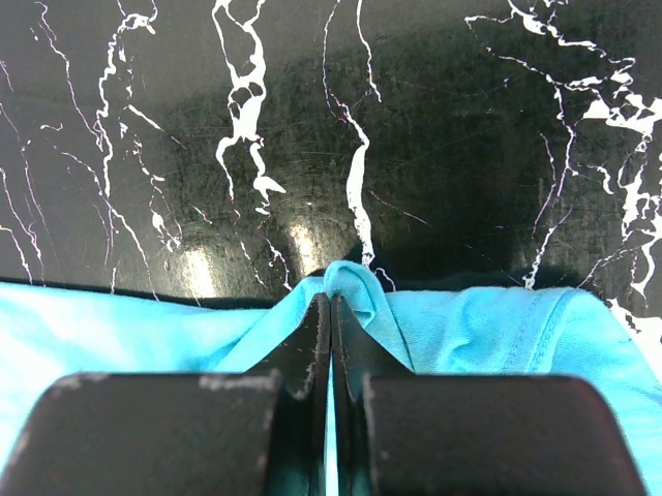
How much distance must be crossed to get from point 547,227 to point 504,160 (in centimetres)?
2.7

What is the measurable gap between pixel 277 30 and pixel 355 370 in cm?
12.5

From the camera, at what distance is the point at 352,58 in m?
0.141

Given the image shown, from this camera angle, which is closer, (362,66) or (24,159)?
(362,66)

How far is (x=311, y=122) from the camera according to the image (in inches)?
5.91

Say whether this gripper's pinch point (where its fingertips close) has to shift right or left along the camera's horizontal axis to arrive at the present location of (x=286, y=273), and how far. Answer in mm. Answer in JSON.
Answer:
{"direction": "left", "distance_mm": 19}

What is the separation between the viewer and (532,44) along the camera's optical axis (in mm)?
125

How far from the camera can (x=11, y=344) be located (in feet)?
0.712

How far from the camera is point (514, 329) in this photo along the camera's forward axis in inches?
5.12

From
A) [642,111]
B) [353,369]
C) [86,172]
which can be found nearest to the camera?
[353,369]

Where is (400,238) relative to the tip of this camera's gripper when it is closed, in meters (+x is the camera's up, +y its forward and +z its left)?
(0.025, 0.002, -0.026)

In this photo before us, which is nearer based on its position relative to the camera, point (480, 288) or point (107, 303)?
point (480, 288)

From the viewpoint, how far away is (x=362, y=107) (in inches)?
5.66

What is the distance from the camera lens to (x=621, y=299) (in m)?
0.135

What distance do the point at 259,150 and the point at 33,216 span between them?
13.1cm

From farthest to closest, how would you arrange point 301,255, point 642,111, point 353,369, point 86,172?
1. point 86,172
2. point 301,255
3. point 642,111
4. point 353,369

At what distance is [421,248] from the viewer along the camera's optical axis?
150 millimetres

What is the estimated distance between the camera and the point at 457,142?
0.451ft

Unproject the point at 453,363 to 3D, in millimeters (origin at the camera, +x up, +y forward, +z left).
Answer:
(-39, 141, -41)

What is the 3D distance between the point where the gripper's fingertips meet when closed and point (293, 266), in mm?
27

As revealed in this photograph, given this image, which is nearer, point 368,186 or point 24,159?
point 368,186

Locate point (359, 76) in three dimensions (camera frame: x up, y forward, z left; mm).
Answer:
(62, 141, -9)

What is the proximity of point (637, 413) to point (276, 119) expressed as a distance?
0.531ft

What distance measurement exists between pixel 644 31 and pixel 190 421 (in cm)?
15.3

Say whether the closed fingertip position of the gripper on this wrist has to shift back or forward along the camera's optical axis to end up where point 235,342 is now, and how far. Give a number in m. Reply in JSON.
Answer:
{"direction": "forward", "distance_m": 0.028}

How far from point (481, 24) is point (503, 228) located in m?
0.067

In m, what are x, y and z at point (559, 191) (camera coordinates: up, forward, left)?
(0.020, 0.132, -0.074)
